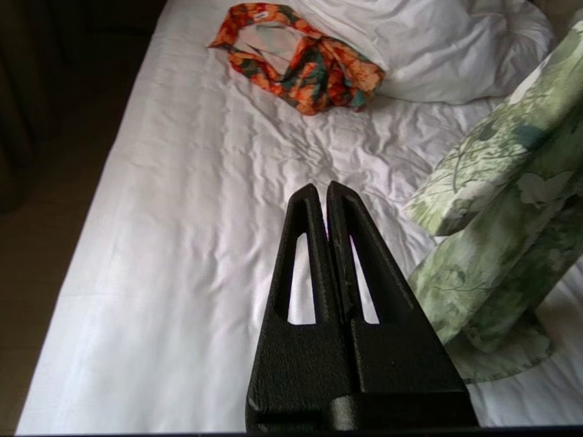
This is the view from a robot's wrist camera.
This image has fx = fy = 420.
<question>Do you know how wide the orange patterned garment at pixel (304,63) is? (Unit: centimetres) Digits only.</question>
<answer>19.6</answer>
